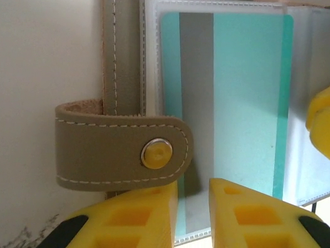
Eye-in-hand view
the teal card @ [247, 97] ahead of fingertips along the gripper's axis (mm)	18
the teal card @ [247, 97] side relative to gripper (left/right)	right
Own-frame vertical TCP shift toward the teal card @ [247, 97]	up
